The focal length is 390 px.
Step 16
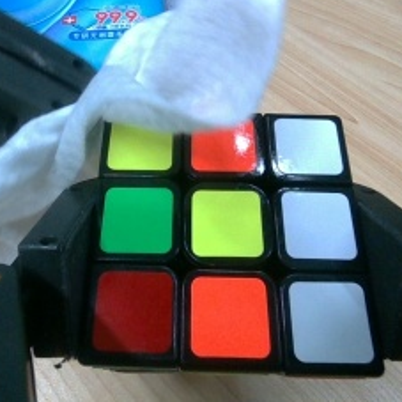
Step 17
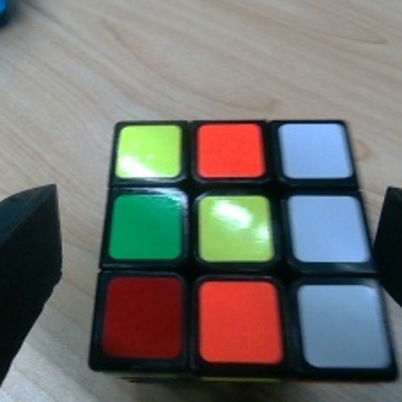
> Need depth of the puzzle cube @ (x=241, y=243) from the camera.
Its depth is about 7.4 centimetres.
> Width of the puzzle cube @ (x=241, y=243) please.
About 5.3 centimetres across.
